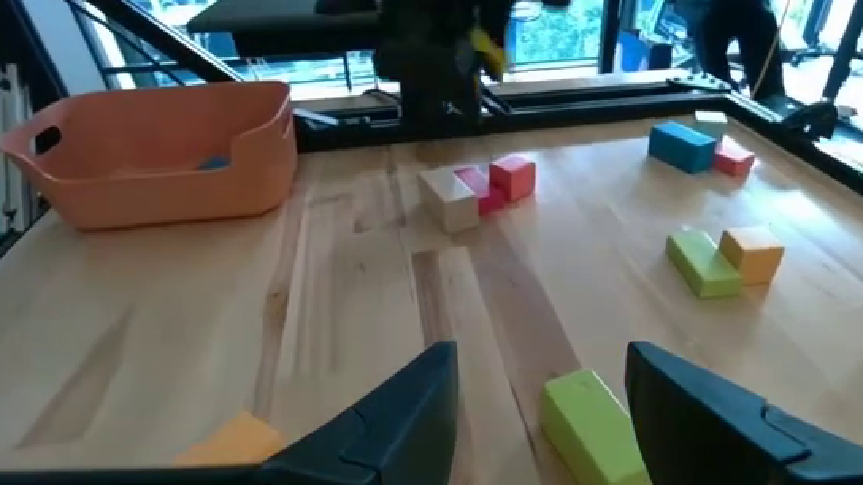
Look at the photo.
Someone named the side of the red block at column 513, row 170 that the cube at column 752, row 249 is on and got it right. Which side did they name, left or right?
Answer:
right
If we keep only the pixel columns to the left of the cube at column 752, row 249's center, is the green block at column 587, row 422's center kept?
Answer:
yes
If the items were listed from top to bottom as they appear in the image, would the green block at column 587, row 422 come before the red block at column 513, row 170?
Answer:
no
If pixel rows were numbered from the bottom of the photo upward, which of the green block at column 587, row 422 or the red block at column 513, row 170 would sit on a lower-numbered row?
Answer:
the green block
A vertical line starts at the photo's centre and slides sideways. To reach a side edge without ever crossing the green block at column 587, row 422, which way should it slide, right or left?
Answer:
left
